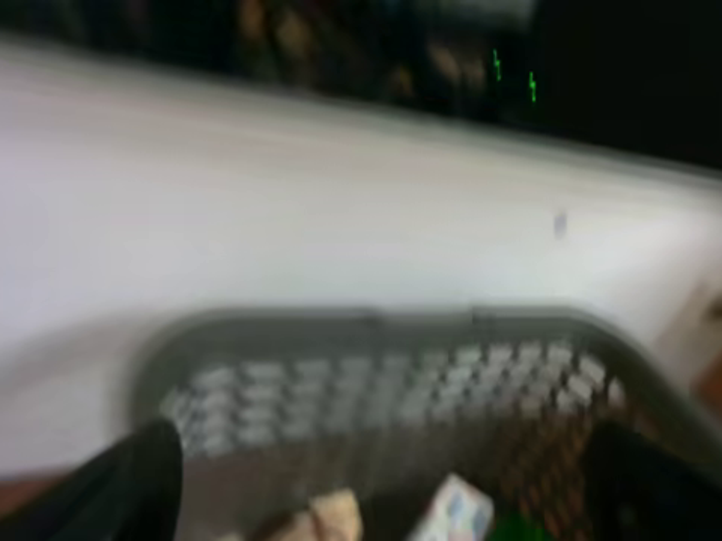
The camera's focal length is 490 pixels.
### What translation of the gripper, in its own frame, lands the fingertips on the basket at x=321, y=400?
66 millimetres to the left, then 197 millimetres down, then 240 millimetres forward.

